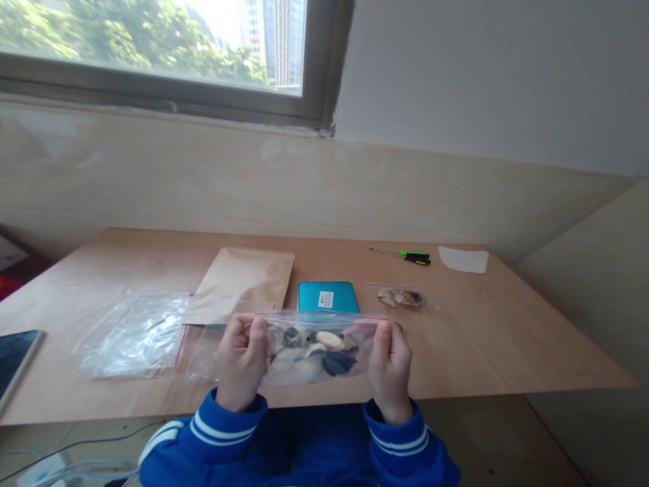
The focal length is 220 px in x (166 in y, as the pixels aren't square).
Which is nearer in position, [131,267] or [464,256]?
[131,267]

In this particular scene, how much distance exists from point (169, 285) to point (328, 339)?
0.43 metres

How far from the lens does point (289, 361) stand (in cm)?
24.5

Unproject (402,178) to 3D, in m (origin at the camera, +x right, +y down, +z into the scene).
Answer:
(0.206, -0.226, 0.563)

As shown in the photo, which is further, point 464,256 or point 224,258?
point 464,256

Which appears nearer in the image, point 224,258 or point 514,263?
point 224,258

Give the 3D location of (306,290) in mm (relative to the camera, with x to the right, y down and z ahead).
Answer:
(-42, 143, 497)

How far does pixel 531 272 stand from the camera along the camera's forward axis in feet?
2.69

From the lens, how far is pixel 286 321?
26.0cm

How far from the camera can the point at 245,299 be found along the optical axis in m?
0.43

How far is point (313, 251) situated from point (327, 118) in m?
0.42

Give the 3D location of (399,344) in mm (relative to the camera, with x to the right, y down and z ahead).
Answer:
(86, 153, 242)

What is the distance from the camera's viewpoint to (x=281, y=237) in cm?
69.5

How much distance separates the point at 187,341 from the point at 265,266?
225mm

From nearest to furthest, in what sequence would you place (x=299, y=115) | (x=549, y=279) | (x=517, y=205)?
(x=299, y=115)
(x=517, y=205)
(x=549, y=279)

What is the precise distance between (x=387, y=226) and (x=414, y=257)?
152mm

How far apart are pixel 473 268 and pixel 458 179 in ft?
1.17

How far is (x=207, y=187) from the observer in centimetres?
54.6

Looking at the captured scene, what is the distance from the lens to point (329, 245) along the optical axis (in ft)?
2.23

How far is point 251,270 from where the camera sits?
0.49m

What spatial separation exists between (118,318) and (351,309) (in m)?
0.44

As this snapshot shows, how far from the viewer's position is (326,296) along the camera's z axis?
480mm

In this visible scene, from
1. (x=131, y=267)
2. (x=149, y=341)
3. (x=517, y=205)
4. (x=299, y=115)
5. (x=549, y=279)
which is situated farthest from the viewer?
(x=549, y=279)
